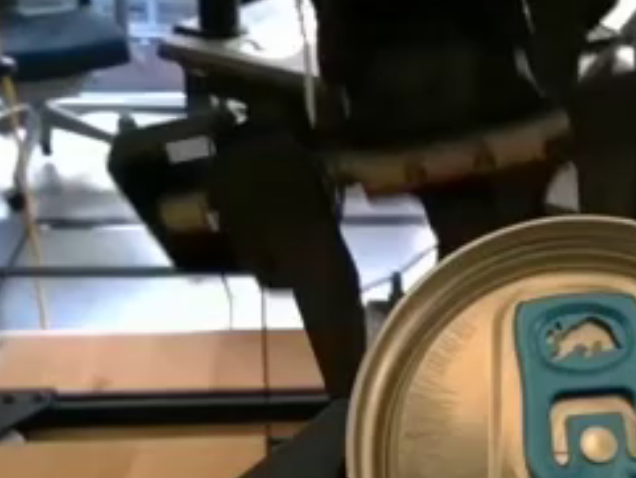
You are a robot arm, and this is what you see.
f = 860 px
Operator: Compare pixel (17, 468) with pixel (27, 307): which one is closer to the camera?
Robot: Between pixel (17, 468) and pixel (27, 307), the one that comes first in depth is pixel (17, 468).
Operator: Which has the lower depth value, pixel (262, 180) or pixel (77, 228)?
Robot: Depth-wise, of pixel (262, 180) and pixel (77, 228), the nearer is pixel (262, 180).
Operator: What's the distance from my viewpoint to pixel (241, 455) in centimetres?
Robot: Along the camera's viewing axis, pixel (241, 455) is 58.2 centimeters out.
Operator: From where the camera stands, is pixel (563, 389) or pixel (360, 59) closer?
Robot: Of pixel (563, 389) and pixel (360, 59), the one in front from the camera's view is pixel (563, 389).
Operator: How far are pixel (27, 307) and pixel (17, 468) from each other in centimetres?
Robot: distance from pixel (27, 307) to pixel (17, 468) is roughly 183.3 centimeters
